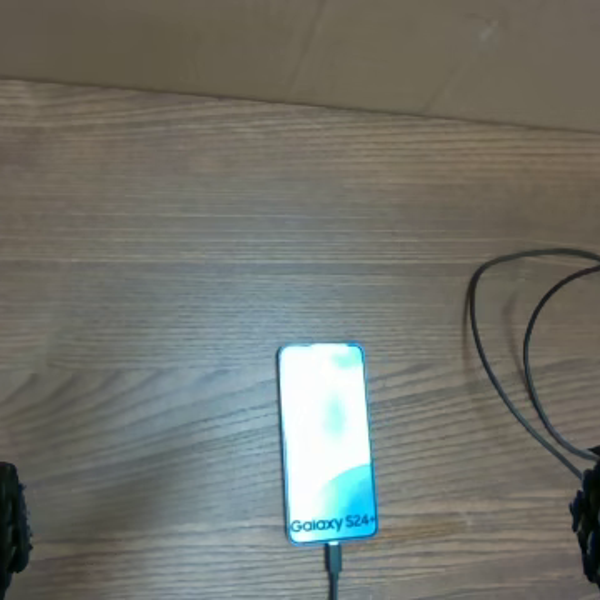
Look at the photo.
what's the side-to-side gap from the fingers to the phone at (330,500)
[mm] Best guess: 36 millimetres to the right.
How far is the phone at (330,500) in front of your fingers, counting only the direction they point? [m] 0.250 metres from the fingertips.
